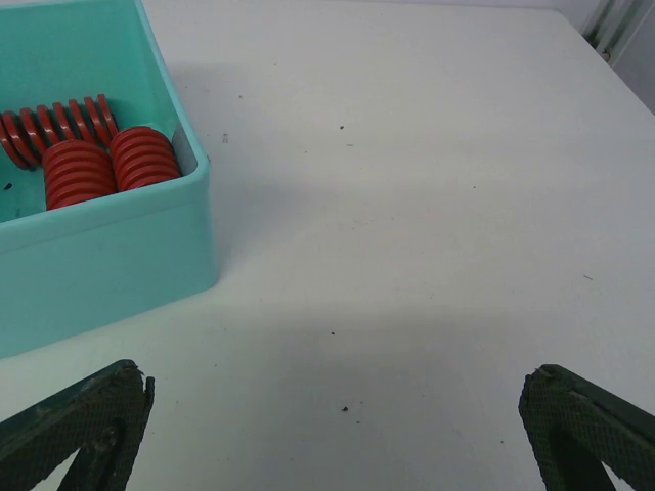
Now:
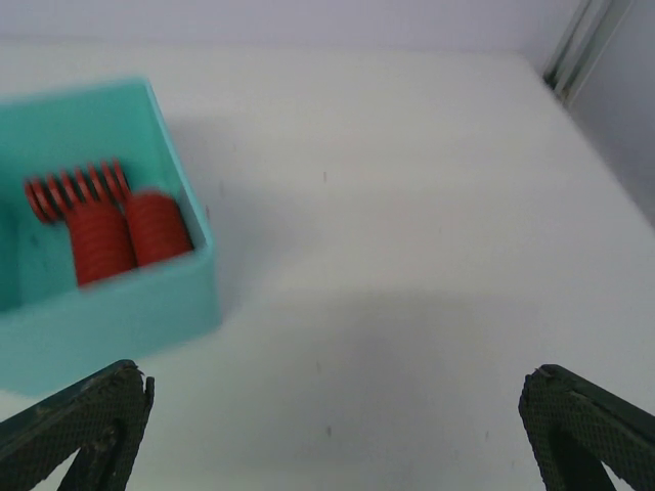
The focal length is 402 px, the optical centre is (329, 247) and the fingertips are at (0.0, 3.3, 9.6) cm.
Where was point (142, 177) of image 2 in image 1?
[135, 119]
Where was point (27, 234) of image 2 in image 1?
[3, 182]
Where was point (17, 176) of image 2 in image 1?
out of view
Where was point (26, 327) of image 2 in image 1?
out of view
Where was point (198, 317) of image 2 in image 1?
[189, 268]
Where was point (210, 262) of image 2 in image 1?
[202, 184]
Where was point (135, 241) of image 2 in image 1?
[118, 175]
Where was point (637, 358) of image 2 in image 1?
out of view
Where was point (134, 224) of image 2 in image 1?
[118, 157]
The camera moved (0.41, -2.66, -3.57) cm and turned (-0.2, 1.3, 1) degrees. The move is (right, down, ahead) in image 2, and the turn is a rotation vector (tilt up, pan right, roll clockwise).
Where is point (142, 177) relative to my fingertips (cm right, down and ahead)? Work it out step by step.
Same point in image 1: (135, 119)
Lens distortion: small
With the camera's turn undone = (135, 119) rotated by (0.2, -1.3, -1) degrees = (121, 120)
Disparity in y = 120 − 177 = -57 px
Pixels from centre = 120 − 247 = -127 px
Depth = (focal length × move down − pixels from centre × move ahead) ÷ disparity = (402 × (-2.66) − (-127) × (-3.57)) ÷ (-57) = (-1069.32 − 453.39) ÷ (-57) = -1522.71 ÷ (-57) = 26.7 cm
Right of the camera = (x − centre x) × depth ÷ focal length = (142 − 329) × 26.7 ÷ 402 = -12.4 cm
Down from the camera = (y − centre y) × depth ÷ focal length = (177 − 247) × 26.7 ÷ 402 = -4.6 cm
Offset = (right, down, depth) − fingertips = (-12.4, -4.6, 26.7) − (0.0, 3.3, 9.6) = (-12.4, -7.9, 17.1) cm
Between the fingers? no
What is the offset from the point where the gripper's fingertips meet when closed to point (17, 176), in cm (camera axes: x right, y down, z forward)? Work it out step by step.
Same point in image 1: out of view, so can't triangulate
Depth ≈ 23.0 cm
Right of the camera ≈ -18.1 cm
Down from the camera ≈ -4.1 cm
Offset = (right, down, depth) − fingertips = (-18.1, -4.1, 23.0) − (0.0, 3.3, 9.6) = (-18.1, -7.4, 13.4) cm
Between the fingers? no
